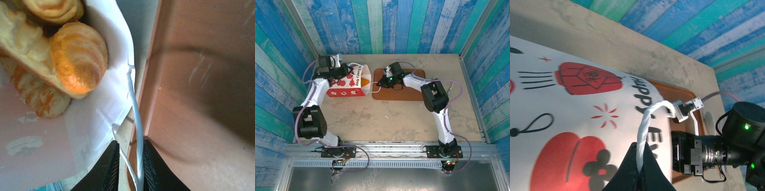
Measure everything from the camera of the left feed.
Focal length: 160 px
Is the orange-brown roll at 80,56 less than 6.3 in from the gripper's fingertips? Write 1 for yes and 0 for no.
1

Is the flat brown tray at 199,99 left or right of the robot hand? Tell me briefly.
To grasp the flat brown tray at 199,99, the jaws have to slide right.

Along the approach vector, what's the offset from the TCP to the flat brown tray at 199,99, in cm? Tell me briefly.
The approach-axis offset between the TCP and the flat brown tray at 199,99 is 2.2 cm.

